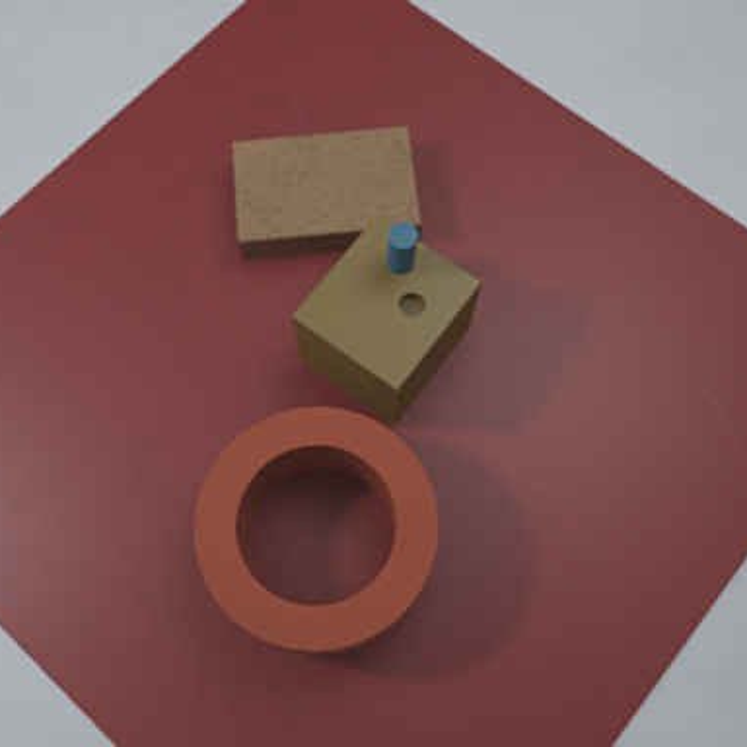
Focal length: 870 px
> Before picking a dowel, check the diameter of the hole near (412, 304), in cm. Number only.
1.3
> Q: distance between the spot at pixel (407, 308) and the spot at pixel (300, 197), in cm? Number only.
10.6
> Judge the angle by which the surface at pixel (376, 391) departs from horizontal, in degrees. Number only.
90
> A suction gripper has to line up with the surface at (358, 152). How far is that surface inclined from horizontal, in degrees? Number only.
0
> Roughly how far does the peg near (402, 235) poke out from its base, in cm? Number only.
2.8
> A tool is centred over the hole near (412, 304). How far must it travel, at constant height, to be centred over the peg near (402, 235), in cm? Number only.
2.4
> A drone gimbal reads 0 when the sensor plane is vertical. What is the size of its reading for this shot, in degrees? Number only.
70
